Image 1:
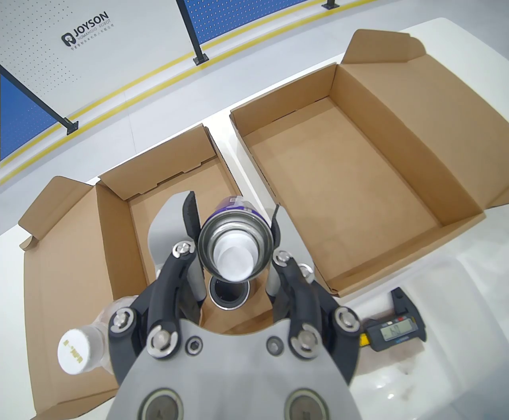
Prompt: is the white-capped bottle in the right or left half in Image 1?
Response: Left

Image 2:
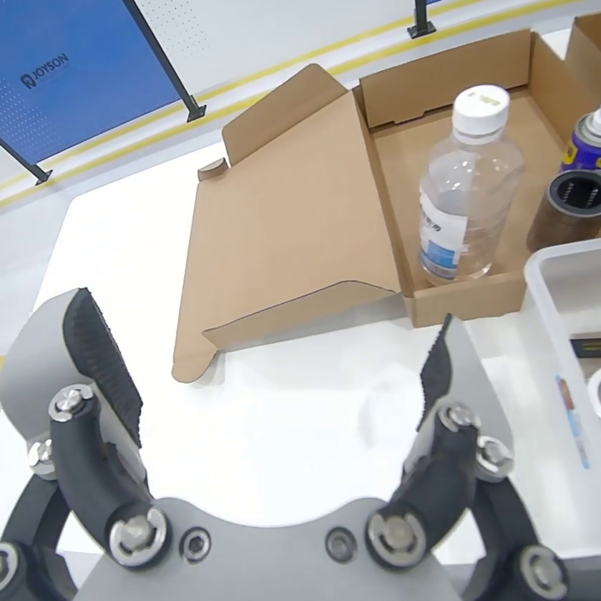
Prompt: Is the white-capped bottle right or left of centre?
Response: Right

